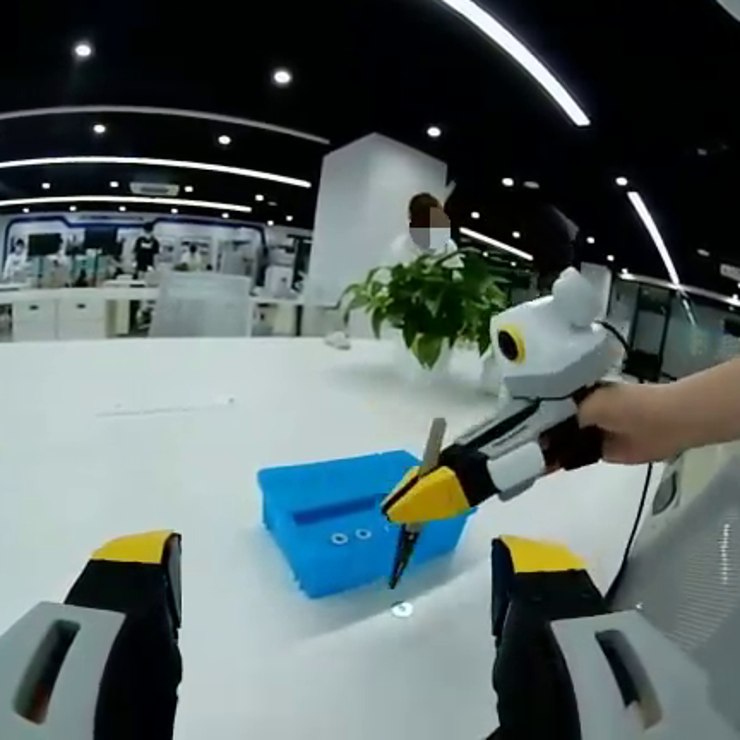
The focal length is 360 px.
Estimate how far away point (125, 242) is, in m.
4.146
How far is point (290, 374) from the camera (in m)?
0.822
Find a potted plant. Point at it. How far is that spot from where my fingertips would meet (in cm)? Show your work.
Where the fingertips would meet: pixel (350, 533), depth ≈ 11.6 cm
Potted plant: pixel (444, 304), depth ≈ 73.6 cm
Forward = object depth - fingertip depth = 73.6 - 11.6 = 62.0 cm
Right of the fingertips ≈ 21.6 cm
Down from the fingertips ≈ -18.5 cm
Straight-line distance = √(forward² + right² + down²) = √(62.0² + 21.6² + (-18.5)²) = 68.2 cm
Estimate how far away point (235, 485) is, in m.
0.367
